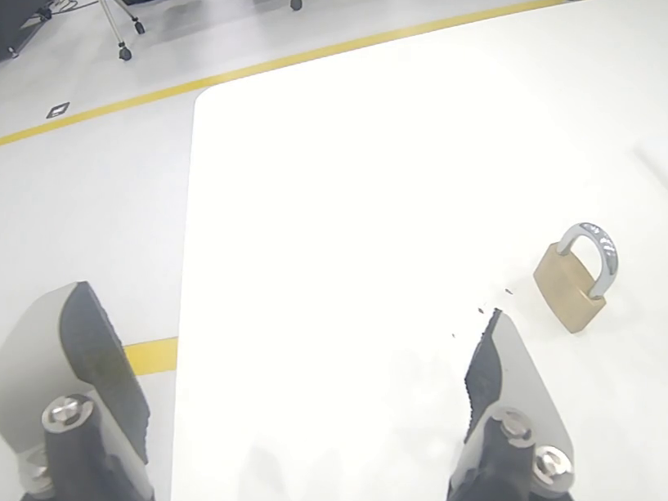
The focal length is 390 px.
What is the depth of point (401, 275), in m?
0.271
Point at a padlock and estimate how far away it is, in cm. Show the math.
Position in the image: (569, 289)
Edges: (554, 243), (605, 303)
Size in pixels = √((605 - 554)² + (303 - 243)²) = 79 px
Physical size ≈ 4.2 cm
Depth = focal length × physical size / size in pixels = 390 × 4.2 / 79 = 20.7 cm
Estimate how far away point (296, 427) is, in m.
0.231
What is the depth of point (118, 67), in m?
2.189
